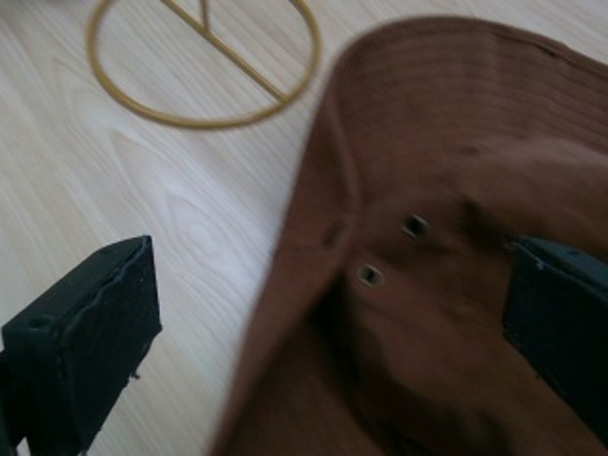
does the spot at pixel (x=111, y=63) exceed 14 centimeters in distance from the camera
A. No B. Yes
B
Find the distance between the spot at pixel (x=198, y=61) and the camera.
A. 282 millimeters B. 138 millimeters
A
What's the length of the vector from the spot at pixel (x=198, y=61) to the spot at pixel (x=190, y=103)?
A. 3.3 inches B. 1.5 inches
B
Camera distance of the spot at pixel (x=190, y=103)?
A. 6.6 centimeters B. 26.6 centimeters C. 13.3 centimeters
B
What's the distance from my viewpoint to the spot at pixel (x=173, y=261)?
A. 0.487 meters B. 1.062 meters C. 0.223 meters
C
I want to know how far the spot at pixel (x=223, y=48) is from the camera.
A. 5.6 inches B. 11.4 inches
B
